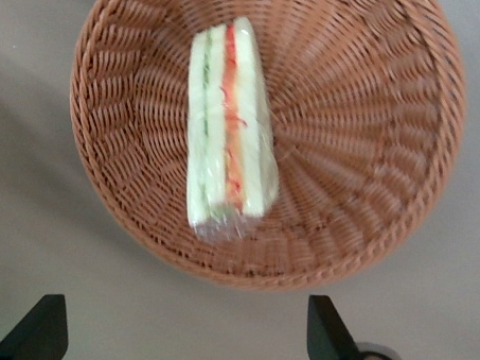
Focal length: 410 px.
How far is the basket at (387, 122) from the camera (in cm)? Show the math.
True size ≈ 28.7 cm
Opposite edges: (70, 98), (464, 98)
Apparent size = 464 - 70 = 394 px
Distance = focal length · true size / apparent size = 410 · 28.7 / 394 = 29.9 cm
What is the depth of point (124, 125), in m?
0.366
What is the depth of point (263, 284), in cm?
36.2
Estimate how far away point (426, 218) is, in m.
0.370
